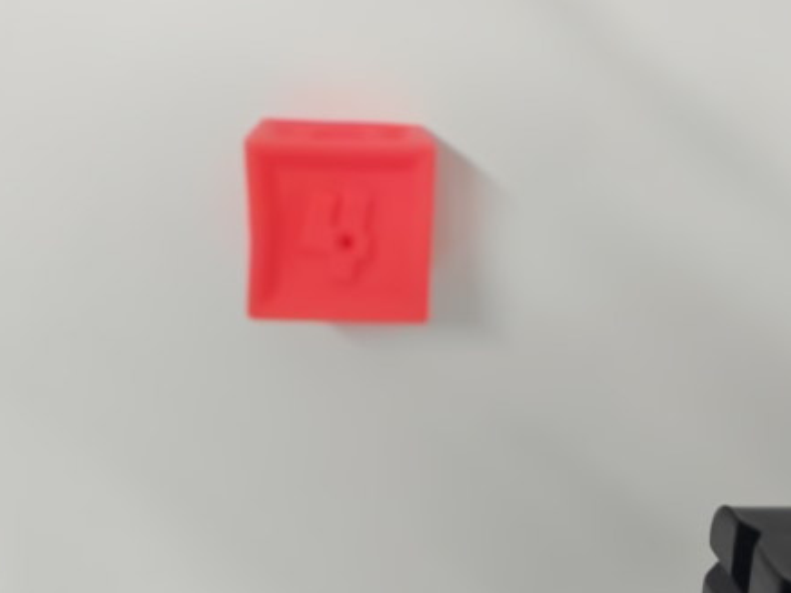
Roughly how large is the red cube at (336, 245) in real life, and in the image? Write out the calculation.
Actual span ≈ 6.0 cm
Edge pixels: (334, 319), (342, 123)
Span in pixels = √((342 - 334)² + (319 - 123)²) = 196 px
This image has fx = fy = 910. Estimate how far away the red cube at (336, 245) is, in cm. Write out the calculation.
Depth = focal length × actual span / span in pixels = 910 × 6.0 / 196 = 27.9 cm
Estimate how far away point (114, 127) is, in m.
0.298
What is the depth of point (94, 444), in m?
0.329
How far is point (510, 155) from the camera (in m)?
0.302
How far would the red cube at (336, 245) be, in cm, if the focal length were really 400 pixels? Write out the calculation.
Depth = focal length × actual span / span in pixels = 400 × 6.0 / 196 = 12.2 cm
